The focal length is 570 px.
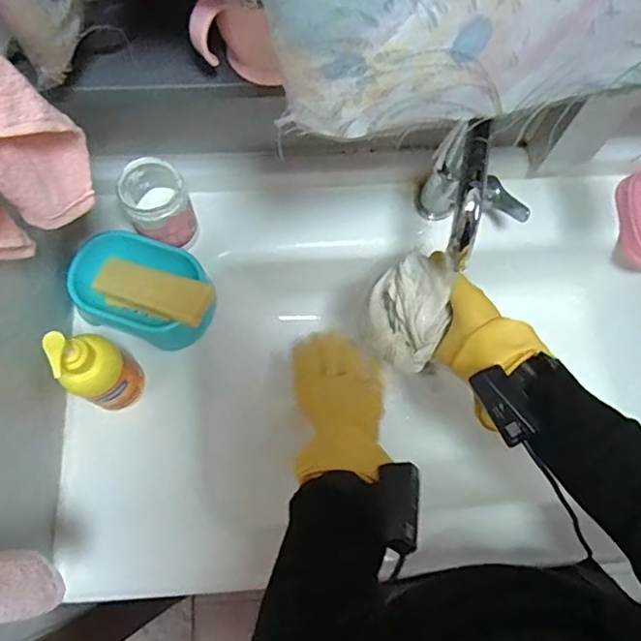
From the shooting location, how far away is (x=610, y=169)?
75.7 cm

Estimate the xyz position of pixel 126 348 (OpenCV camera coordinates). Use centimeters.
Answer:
(-23.1, 3.3, 67.4)

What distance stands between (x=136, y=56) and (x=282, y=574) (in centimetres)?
41.7

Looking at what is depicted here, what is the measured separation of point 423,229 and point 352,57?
0.464 m

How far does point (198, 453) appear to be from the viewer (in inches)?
26.95

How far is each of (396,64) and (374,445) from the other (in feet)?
1.072

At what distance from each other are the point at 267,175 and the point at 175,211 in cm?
15.7

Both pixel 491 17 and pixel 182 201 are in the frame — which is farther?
pixel 182 201

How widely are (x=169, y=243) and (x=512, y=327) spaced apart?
0.394m

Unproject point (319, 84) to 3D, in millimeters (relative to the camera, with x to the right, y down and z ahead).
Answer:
(-1, -131, 314)

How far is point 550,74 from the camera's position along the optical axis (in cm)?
36.1

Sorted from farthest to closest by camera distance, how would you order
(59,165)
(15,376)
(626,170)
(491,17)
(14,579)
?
(626,170)
(15,376)
(59,165)
(14,579)
(491,17)

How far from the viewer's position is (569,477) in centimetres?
48.6

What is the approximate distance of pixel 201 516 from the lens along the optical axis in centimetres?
65.6

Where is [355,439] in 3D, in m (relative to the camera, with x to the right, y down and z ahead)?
(0.032, 0.107, 0.511)

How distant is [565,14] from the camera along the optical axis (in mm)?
325

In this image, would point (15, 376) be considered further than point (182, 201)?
No

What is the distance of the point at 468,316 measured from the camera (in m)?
0.574

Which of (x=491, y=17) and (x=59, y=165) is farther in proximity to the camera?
(x=59, y=165)

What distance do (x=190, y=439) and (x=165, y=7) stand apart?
1.519 ft

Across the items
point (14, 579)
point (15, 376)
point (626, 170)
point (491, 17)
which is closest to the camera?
point (491, 17)

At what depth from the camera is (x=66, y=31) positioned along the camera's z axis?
0.356 m

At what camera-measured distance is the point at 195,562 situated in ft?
2.048
